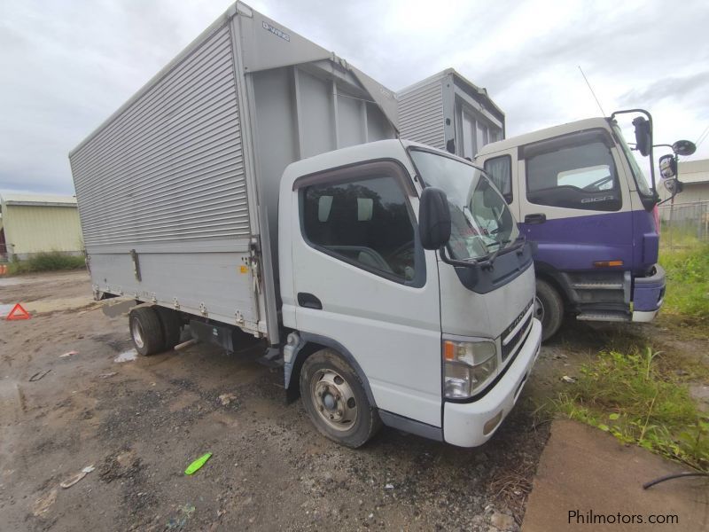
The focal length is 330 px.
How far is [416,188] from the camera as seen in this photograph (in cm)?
195

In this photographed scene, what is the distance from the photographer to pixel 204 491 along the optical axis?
229 centimetres

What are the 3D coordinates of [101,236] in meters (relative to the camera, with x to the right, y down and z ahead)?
(-4.08, -0.48, 5.27)

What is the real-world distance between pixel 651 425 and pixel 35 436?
17.7 ft

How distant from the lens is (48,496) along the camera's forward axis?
2.37 m

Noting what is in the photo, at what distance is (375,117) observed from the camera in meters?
3.81

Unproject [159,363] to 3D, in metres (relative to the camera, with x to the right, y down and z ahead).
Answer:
(-2.82, 1.41, 4.71)

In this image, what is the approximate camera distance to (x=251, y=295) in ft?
9.02

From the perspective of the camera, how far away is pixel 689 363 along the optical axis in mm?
3428

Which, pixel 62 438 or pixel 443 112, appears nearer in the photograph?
pixel 62 438

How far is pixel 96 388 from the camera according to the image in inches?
160

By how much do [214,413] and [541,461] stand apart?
2892 millimetres

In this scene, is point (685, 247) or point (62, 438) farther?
point (685, 247)

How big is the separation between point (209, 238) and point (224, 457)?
1871 mm

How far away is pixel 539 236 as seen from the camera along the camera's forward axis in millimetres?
4004

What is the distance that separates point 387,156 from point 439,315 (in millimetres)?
1030

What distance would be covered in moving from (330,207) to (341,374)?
4.10 feet

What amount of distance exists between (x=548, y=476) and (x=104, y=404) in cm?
432

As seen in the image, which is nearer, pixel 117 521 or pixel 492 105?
pixel 117 521

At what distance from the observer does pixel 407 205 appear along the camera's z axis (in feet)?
6.59

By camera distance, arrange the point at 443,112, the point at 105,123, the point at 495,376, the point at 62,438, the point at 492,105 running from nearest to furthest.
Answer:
the point at 495,376 → the point at 62,438 → the point at 105,123 → the point at 443,112 → the point at 492,105

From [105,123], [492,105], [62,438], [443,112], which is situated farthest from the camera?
[492,105]

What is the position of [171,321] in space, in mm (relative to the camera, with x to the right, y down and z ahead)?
(-2668, 808, 4766)
